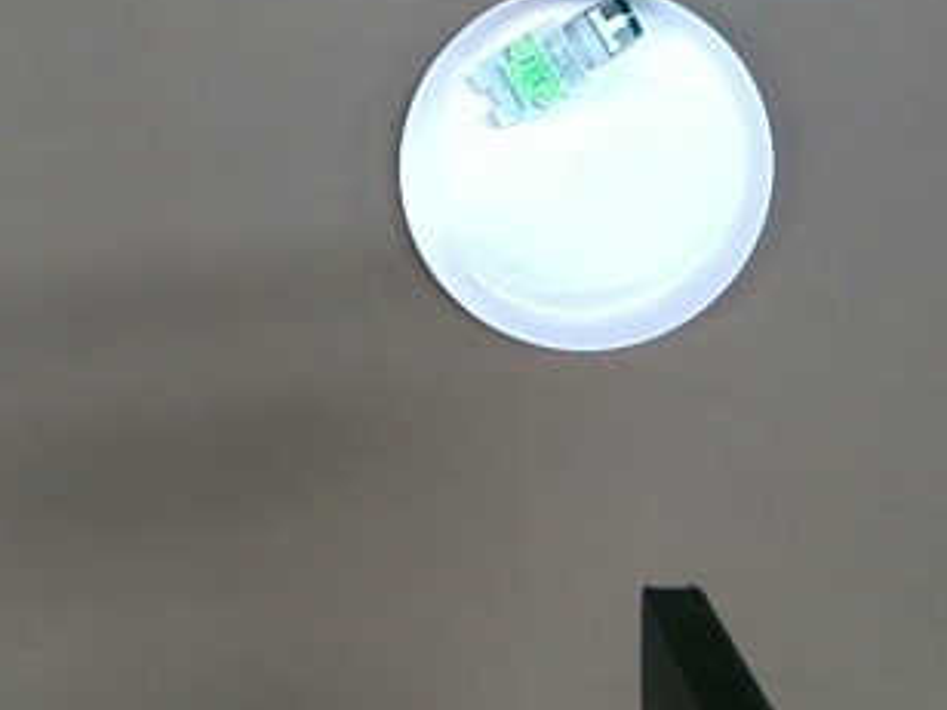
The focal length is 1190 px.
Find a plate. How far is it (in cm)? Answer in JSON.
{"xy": [591, 222], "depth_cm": 60.9}
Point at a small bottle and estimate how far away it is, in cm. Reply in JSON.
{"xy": [542, 69], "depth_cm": 57.6}
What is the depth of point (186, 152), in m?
0.620
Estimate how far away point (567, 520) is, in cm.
62.6
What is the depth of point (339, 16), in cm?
60.7
